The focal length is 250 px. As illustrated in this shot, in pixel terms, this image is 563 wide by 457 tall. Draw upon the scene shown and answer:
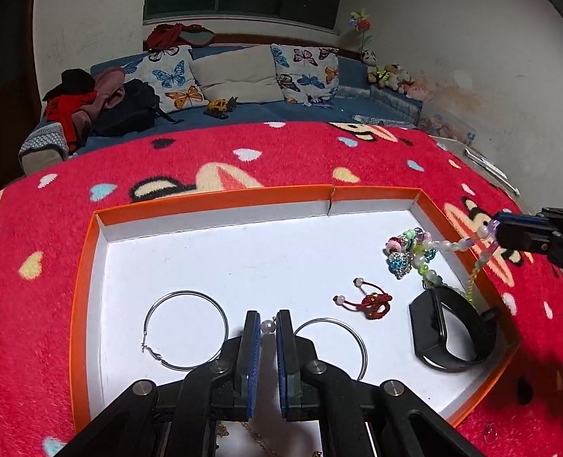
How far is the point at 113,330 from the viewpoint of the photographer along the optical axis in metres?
0.11

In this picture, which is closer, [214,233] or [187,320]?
[187,320]

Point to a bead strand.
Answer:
(451,246)

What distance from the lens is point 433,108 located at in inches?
61.38

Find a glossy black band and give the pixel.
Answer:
(449, 336)

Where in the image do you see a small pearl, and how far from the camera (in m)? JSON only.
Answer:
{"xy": [268, 326], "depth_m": 0.128}

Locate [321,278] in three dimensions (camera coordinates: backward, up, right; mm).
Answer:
(-168, -34, 27)

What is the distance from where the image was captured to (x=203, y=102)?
1.29 metres

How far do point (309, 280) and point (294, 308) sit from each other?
2.4 centimetres

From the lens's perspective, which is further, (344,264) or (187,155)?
(187,155)

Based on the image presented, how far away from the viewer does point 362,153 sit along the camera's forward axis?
33.1cm

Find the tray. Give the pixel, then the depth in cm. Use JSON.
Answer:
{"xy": [82, 279], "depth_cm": 10.6}

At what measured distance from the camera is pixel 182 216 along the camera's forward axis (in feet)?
0.55

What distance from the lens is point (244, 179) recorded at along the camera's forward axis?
0.24 m

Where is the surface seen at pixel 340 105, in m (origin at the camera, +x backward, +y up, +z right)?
(-1.663, 0.915, 0.437)

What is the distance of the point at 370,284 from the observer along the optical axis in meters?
0.17

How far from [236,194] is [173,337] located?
0.10m

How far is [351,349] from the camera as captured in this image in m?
0.13

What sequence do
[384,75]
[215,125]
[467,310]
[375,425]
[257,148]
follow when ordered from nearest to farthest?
[375,425] → [467,310] → [257,148] → [215,125] → [384,75]

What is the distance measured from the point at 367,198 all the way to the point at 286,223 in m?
0.08

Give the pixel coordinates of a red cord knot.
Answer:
[372,303]

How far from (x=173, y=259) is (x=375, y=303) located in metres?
0.14
